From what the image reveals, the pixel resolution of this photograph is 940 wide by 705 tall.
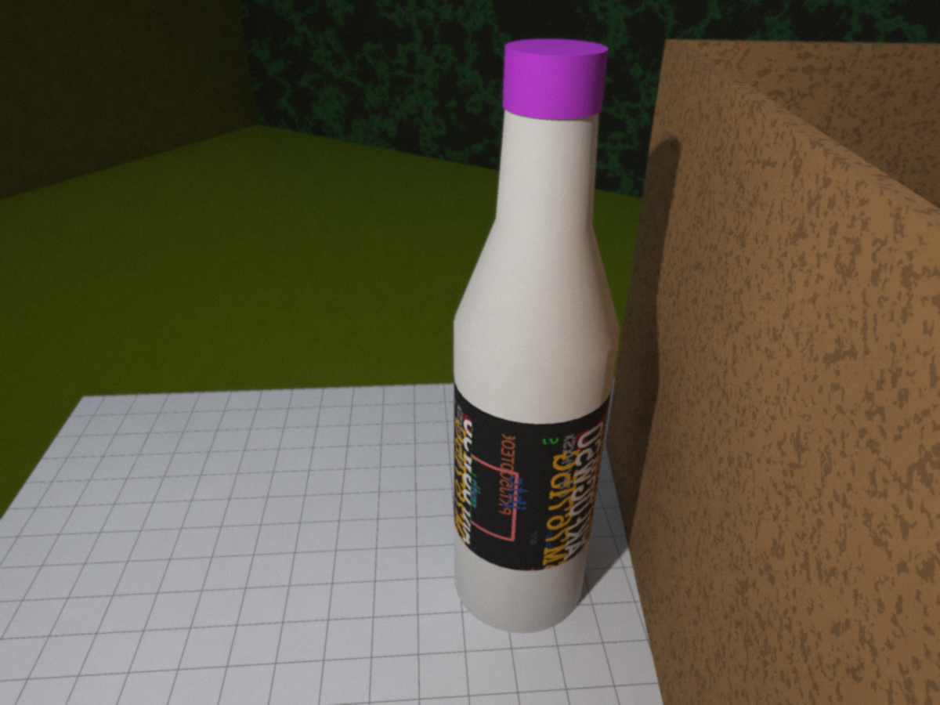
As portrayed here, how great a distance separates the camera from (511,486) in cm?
25.6

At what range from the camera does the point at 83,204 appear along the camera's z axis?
3.094 m

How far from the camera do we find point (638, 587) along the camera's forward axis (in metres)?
0.320

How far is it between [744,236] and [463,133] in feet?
11.674

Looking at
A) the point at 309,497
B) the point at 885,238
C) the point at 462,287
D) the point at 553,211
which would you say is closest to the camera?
the point at 885,238

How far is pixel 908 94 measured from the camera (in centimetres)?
29.6

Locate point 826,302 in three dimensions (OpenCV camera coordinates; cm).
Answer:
(7.8, -1.1, 15.2)

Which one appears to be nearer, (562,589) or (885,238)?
(885,238)

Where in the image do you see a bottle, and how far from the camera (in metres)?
(534,352), 0.226 metres

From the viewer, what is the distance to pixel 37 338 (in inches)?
83.80

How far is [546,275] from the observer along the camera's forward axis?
0.220m

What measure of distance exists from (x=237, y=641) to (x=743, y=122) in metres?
0.278

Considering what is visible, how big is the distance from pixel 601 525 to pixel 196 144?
4.109 m

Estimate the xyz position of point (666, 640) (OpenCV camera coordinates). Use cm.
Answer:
(7.7, 11.3, 27.2)

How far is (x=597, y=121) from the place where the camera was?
209 mm

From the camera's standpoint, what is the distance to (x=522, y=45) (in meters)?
0.205

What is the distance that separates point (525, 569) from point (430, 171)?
11.287ft

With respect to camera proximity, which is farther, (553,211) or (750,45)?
(750,45)
